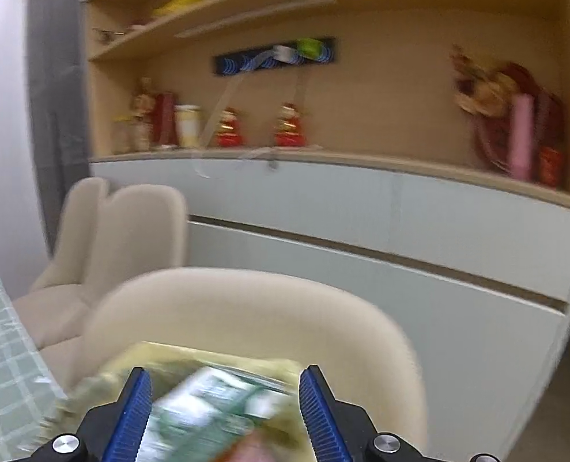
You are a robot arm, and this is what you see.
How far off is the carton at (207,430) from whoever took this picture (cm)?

Approx. 21.5 centimetres.

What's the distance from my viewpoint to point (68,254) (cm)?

Approx. 126.2 centimetres.

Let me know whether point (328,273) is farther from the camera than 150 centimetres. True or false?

False.

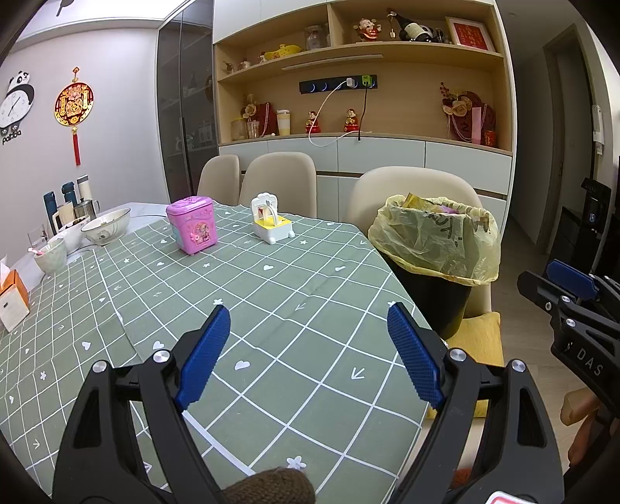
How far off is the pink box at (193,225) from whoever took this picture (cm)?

Approx. 38.2 centimetres.

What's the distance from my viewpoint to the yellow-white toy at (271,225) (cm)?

Approx. 43.4 centimetres.

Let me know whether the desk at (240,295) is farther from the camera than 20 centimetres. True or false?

True.

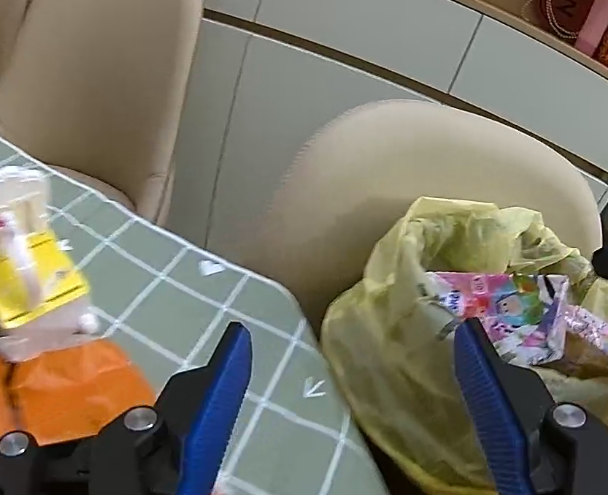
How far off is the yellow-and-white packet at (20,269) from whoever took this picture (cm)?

Approx. 18.8 centimetres.

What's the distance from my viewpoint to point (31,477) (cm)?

Approx. 6.2 centimetres.

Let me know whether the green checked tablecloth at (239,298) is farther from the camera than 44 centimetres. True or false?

False.

